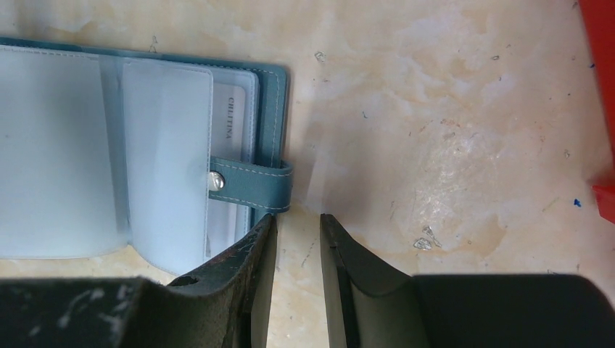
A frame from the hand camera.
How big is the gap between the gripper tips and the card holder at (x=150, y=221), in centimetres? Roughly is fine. My estimate: 7 centimetres.
